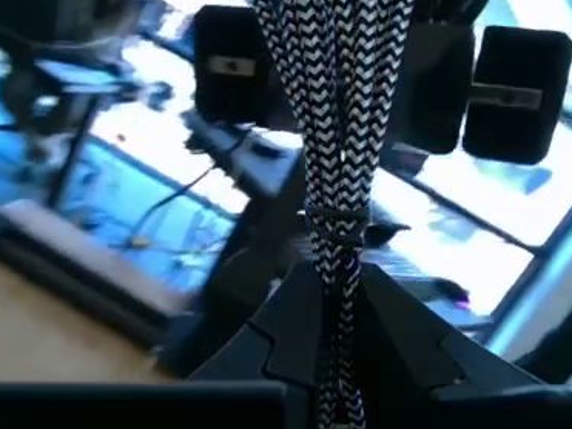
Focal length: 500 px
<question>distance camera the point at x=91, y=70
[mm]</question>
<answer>It's 2224 millimeters away.</answer>
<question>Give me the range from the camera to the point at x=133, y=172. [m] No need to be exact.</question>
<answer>3.07 meters, roughly.</answer>
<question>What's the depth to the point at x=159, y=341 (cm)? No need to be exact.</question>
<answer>About 68 centimeters.</answer>
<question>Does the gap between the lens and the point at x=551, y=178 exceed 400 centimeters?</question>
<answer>nope</answer>
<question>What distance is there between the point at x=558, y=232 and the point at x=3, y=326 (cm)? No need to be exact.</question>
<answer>Close to 338 centimeters.</answer>
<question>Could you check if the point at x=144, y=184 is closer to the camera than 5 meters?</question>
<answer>yep</answer>
